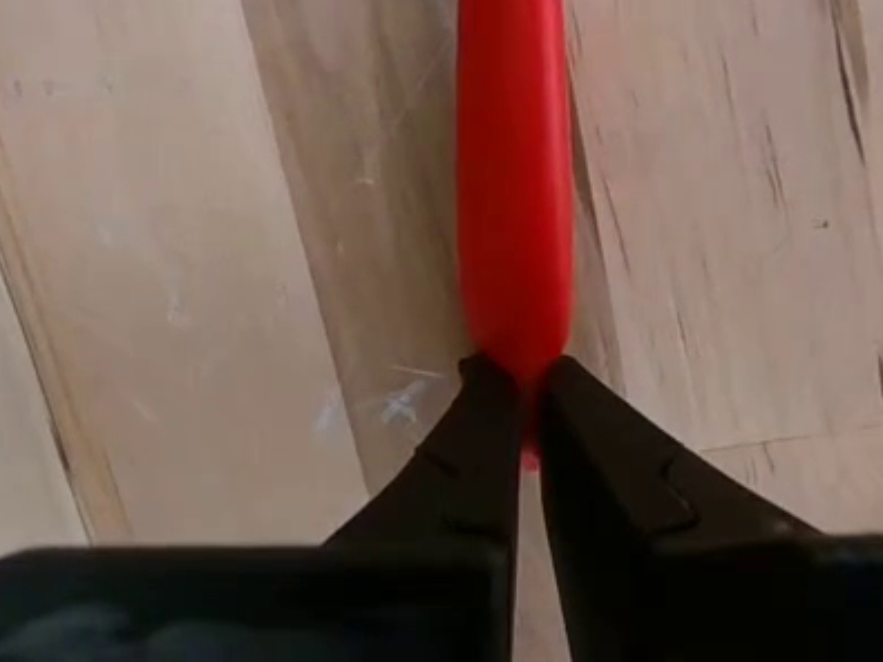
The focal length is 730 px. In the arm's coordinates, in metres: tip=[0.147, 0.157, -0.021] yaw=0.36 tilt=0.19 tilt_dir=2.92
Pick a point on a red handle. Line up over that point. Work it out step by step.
Red handle: pixel (513, 106)
Where the gripper would land: (535, 384)
Error right in the image ≈ -0.003 m
Error up in the image ≈ 0.042 m
Image right, in the arm's axes = (cos(yaw), sin(yaw)) = (cos(0.36), sin(0.36)) = (0.936, 0.352)
Image up, in the arm's axes = (-sin(yaw), cos(yaw)) = (-0.352, 0.936)
Move = error right * image right + error up * image up = -0.003 * (0.936, 0.352) + 0.042 * (-0.352, 0.936) = (-0.018, 0.038) m
Target = tip + move = (0.147, 0.157) + (-0.018, 0.038) = (0.129, 0.195) m
Distance to move = sqrt((-0.018)^2 + 0.038^2) = 0.042 m
Lined up already (within 0.02 m)? 0.042 >= 0.02, so no
